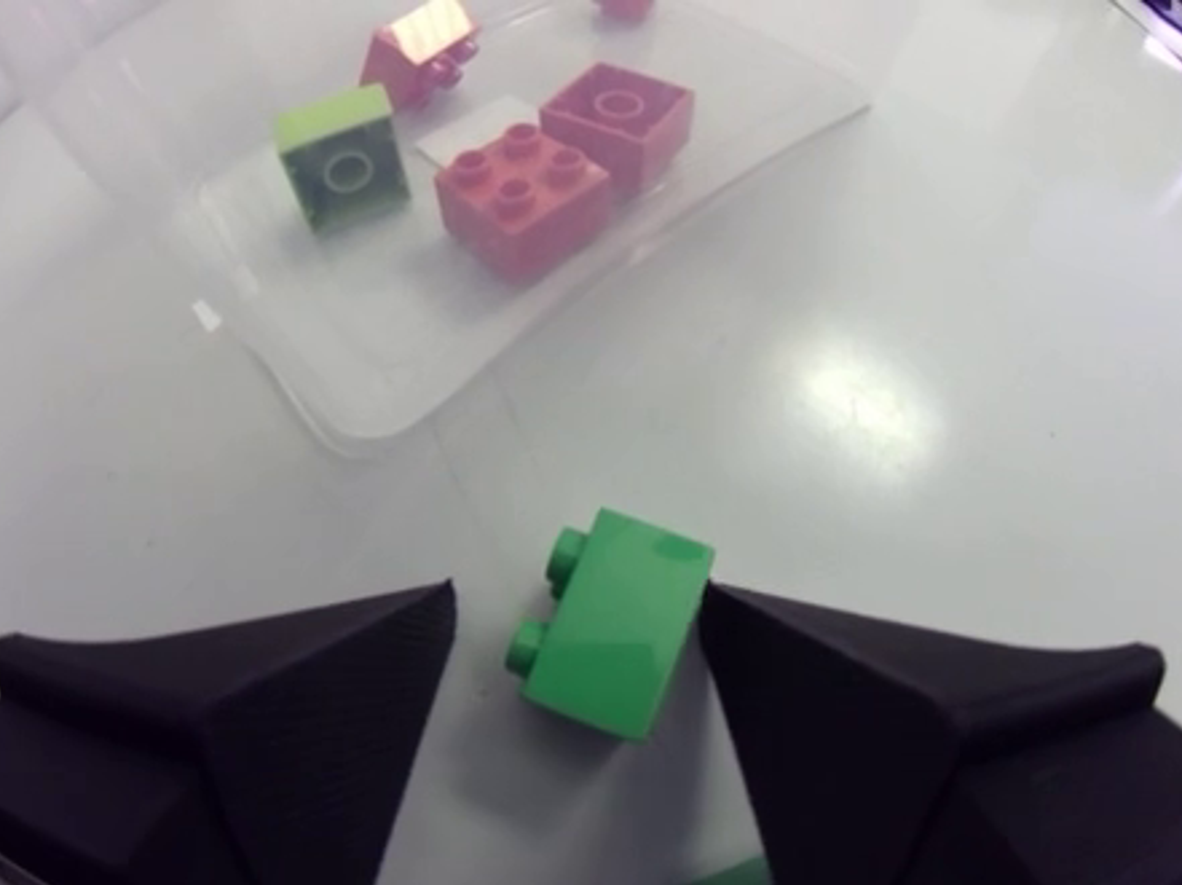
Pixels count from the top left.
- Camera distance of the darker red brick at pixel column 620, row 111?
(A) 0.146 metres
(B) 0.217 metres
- A
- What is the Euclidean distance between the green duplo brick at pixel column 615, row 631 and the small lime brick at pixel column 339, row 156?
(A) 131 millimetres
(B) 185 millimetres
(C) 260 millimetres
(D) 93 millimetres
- A
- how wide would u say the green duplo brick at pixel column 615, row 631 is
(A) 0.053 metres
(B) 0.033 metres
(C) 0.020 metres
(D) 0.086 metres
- C
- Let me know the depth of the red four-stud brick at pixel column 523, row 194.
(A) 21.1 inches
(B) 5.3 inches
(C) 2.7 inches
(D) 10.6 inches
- B
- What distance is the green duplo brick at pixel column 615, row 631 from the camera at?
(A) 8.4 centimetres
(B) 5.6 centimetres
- A
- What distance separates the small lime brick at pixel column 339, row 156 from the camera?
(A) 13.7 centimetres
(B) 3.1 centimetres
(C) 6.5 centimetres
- A
